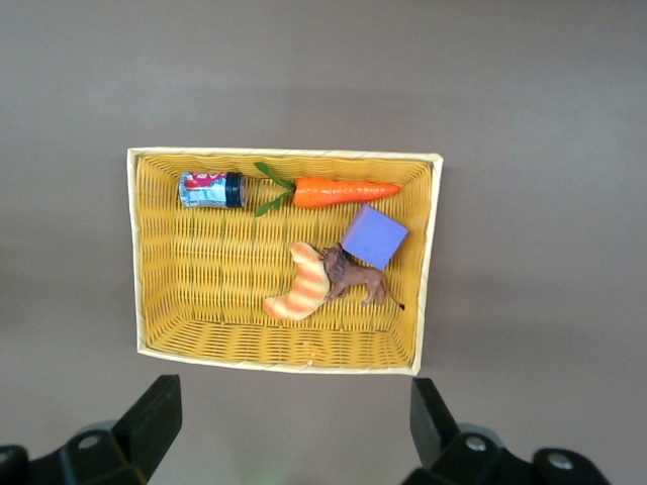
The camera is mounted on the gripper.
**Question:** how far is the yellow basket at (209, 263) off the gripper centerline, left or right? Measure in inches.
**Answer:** For the yellow basket: 6.0 inches to the left.

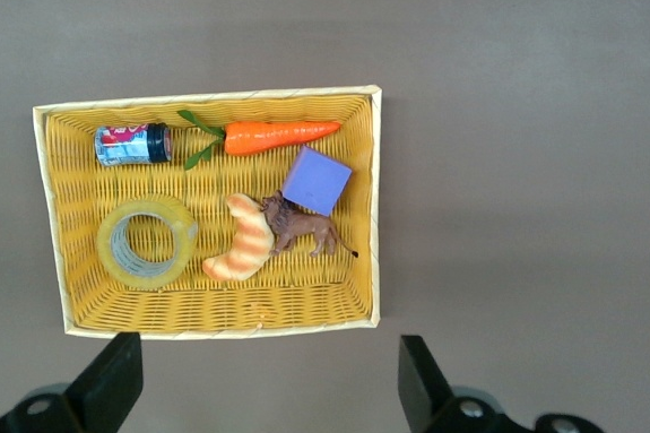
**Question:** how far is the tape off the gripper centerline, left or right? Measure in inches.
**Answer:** For the tape: 7.6 inches to the left.

